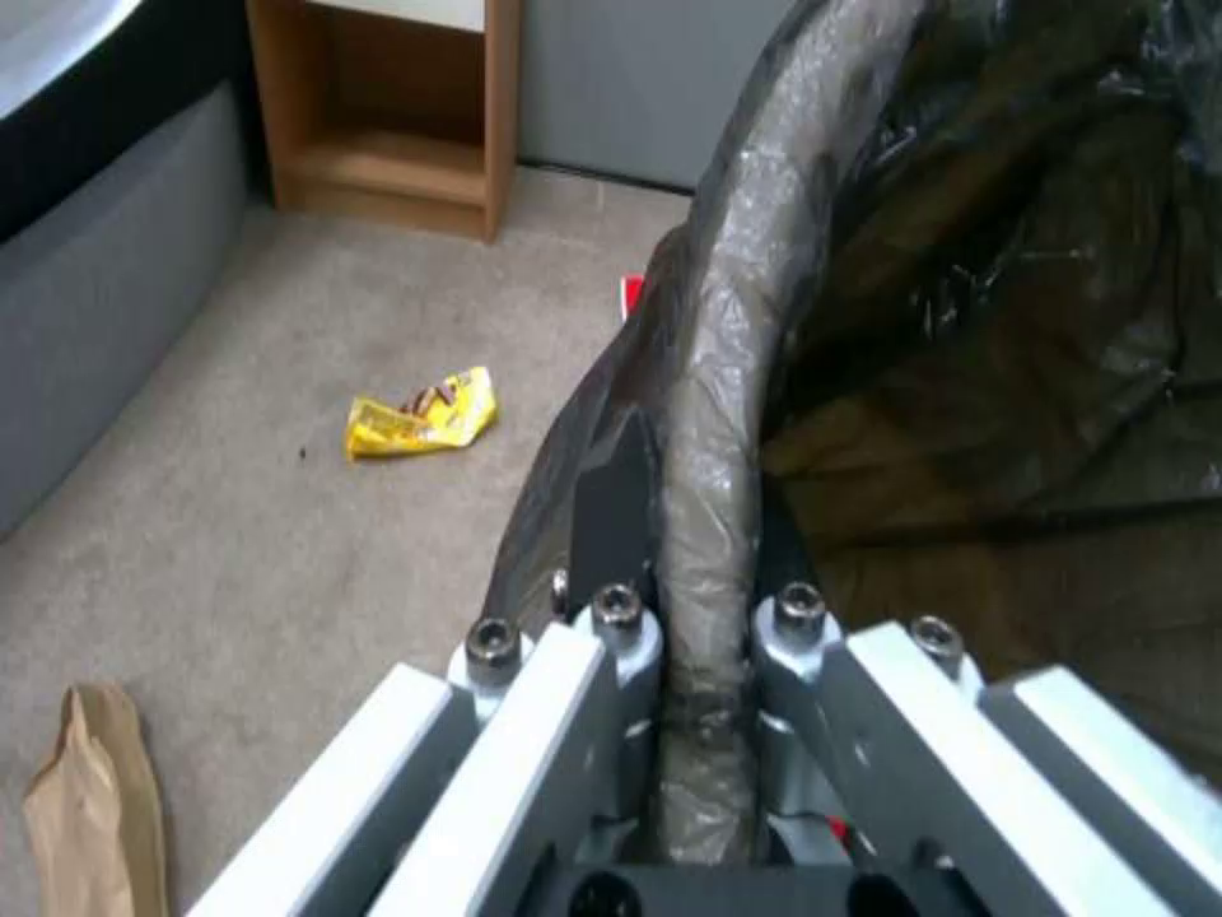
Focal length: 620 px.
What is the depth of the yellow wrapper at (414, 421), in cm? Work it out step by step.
True size: about 18.2 cm
Endpoints: (345, 439), (494, 401)
Size in pixels = sqrt((494 - 345)^2 + (439 - 401)^2) = 154 px
Depth = focal length * true size / size in pixels = 620 * 18.2 / 154 = 73.3 cm
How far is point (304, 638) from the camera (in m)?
0.593
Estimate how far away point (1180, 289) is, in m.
0.184
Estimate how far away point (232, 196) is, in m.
0.972
